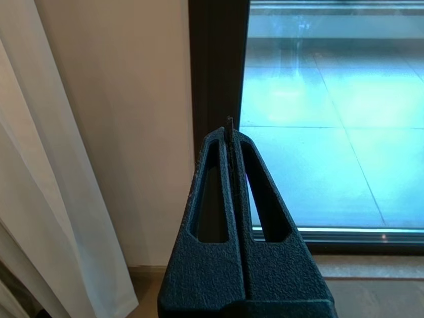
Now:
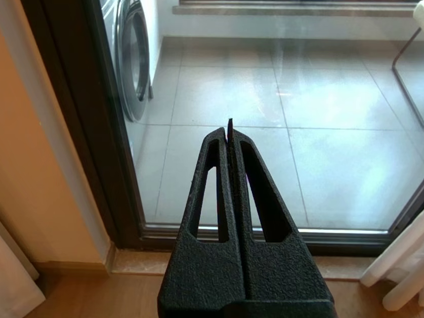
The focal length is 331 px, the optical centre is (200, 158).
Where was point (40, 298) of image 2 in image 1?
[135, 303]
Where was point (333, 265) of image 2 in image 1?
[422, 265]
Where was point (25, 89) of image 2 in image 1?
[180, 94]
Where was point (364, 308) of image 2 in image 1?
out of view
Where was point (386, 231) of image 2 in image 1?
out of view
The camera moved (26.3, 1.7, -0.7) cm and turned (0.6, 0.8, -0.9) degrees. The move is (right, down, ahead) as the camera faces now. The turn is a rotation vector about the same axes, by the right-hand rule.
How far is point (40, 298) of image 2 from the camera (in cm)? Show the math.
In image 1: (135, 303)
Lens distortion: small
Corrected for the turn = (135, 303) rotated by (-0.6, -0.8, 0.9) degrees = (128, 306)
Shift in x = 128 - 40 = 88 px
Pixels from centre = 128 - 200 = -72 px
Depth = (focal length * move right - pixels from centre * move ahead) / shift = (331 * 26.3 - (-72) * (-0.7)) / 88 = (8705.3 - 50.4) / 88 = 8654.9 / 88 = 98.4 cm
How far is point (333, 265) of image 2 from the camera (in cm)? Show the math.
In image 1: (422, 265)
Lens distortion: small
Corrected for the turn = (422, 265) rotated by (-0.6, -0.8, 0.9) degrees = (414, 271)
Shift in x = 414 - 333 = 81 px
Pixels from centre = 414 - 200 = 214 px
Depth = (focal length * move right - pixels from centre * move ahead) / shift = (331 * 26.3 - 214 * (-0.7)) / 81 = (8705.3 - (-149.8)) / 81 = 8855.1 / 81 = 109.3 cm
